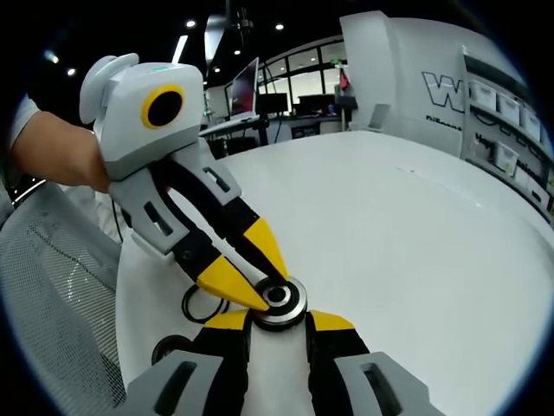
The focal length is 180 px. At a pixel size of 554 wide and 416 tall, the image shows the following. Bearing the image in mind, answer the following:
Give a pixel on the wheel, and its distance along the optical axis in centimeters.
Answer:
(279, 302), 11.6 centimeters

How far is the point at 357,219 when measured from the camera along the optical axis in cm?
21.6

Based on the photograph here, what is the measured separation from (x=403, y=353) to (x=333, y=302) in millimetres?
73

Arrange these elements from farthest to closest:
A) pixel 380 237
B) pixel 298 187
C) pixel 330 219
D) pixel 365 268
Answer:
1. pixel 298 187
2. pixel 330 219
3. pixel 380 237
4. pixel 365 268

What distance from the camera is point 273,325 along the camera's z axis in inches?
4.25

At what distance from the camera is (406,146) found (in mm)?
587

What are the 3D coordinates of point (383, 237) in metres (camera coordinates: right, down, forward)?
(0.119, 0.019, 0.183)

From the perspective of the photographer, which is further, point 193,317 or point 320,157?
point 320,157

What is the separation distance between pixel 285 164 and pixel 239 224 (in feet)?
1.097

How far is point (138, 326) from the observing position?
11.2cm

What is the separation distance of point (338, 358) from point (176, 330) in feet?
0.424

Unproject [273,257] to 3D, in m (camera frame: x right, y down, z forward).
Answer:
(-0.003, 0.025, 0.124)

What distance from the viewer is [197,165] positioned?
0.394 ft

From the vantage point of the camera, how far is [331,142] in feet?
2.025

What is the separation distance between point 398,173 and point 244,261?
0.370m

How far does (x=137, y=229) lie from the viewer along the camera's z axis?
0.268 feet

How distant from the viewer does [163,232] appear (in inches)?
3.82

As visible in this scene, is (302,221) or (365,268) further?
(302,221)
